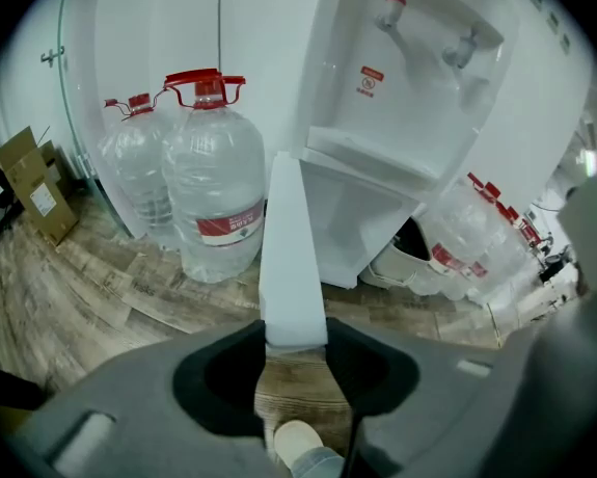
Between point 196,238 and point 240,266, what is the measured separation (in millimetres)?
173

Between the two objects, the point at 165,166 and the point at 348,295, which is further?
the point at 348,295

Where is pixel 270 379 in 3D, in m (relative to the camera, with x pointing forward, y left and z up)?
(0.320, 0.073, -0.369)

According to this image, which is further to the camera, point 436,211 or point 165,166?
point 436,211

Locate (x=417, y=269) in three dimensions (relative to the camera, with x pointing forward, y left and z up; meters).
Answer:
(0.452, -0.406, -0.101)

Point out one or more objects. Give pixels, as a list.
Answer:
- floor (90, 293)

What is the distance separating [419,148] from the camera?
21.2 centimetres

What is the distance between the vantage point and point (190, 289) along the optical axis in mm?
431

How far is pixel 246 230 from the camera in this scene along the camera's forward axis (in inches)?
15.98

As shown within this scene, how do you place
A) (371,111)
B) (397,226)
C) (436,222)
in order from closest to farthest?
(371,111)
(397,226)
(436,222)

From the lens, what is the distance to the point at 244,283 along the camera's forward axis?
48.5cm

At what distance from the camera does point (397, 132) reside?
0.207 meters

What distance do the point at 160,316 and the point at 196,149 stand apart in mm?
482

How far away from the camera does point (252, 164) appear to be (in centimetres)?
31.0

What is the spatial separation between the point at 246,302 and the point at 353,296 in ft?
1.204

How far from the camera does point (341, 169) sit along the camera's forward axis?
24.6cm

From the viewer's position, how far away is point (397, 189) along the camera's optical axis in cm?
24.7

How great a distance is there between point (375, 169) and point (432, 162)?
0.413ft
